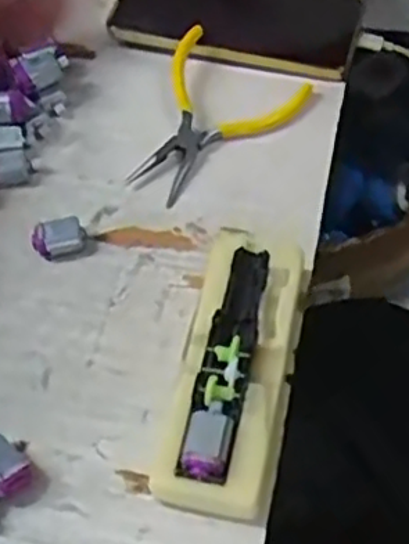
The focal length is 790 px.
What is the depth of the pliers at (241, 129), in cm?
48.4
